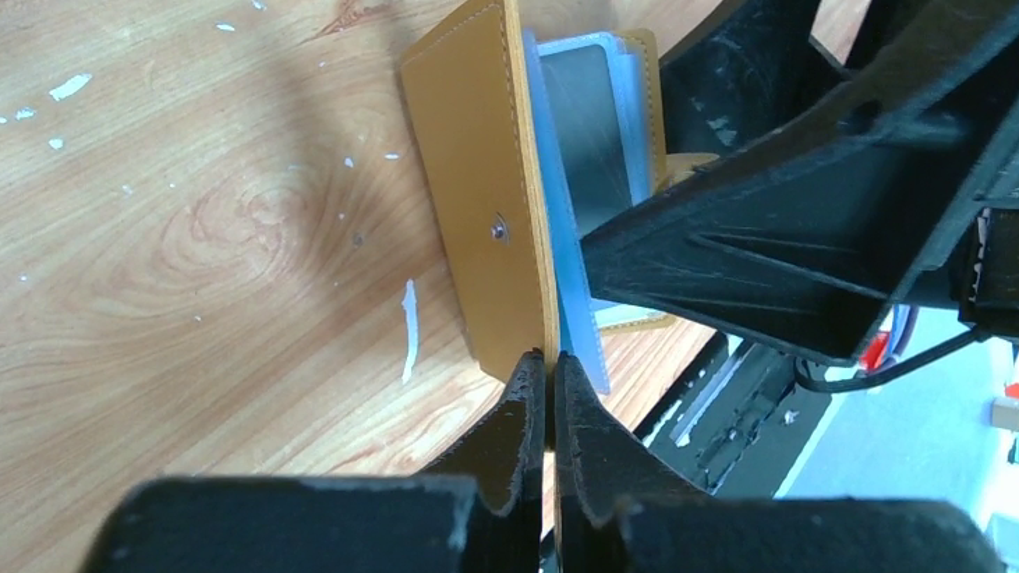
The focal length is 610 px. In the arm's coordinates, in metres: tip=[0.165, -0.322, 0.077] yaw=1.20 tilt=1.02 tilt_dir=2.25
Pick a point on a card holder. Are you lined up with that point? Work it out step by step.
Card holder: at (462, 67)
Going straight down, the gripper lands at: (421, 336)
Offset right in the image: about -0.016 m (measured in the arm's xy plane; from this camera angle, the point appears right of the landing spot)
Offset up in the image: about 0.073 m
Image right, in the arm's axes = (cos(yaw), sin(yaw)) = (cos(1.20), sin(1.20)) = (0.362, 0.932)
Image up, in the arm's axes = (-sin(yaw), cos(yaw)) = (-0.932, 0.362)
Move = offset right * image right + offset up * image up = -0.016 * (0.362, 0.932) + 0.073 * (-0.932, 0.362) = (-0.074, 0.012) m
Goal = tip + move = (0.165, -0.322) + (-0.074, 0.012) = (0.091, -0.310) m
Length of the move = sqrt((-0.074)^2 + 0.012^2) = 0.075 m
Lined up (within 0.02 m)? 0.075 >= 0.02, so no
